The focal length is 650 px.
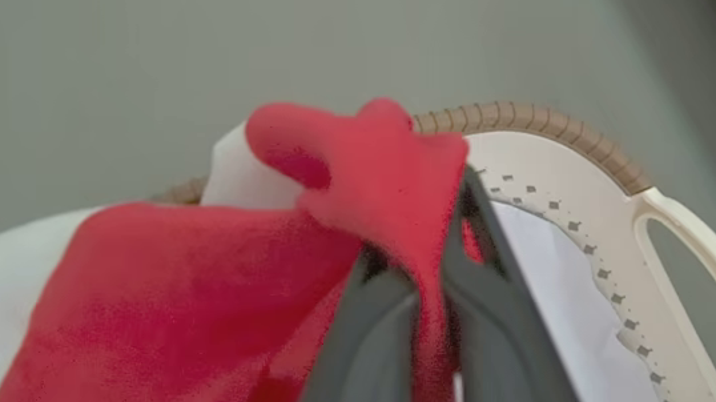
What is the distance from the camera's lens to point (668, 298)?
26.2cm

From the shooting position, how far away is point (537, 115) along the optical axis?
25.7 centimetres

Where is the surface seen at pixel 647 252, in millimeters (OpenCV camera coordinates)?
(120, 21, 264)

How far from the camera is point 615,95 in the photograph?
444mm

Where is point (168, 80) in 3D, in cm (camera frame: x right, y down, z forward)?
(-11.2, -7.3, 39.3)

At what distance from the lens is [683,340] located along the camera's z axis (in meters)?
0.260

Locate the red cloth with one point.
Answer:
[167,325]

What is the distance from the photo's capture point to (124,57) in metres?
0.392

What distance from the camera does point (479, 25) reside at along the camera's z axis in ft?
1.444

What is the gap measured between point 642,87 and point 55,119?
38.4 centimetres

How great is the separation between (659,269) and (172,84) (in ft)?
0.937

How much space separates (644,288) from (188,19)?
0.995ft

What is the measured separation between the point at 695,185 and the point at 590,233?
0.200 meters

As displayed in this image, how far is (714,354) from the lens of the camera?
40.8 cm

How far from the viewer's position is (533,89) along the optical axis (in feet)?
1.421
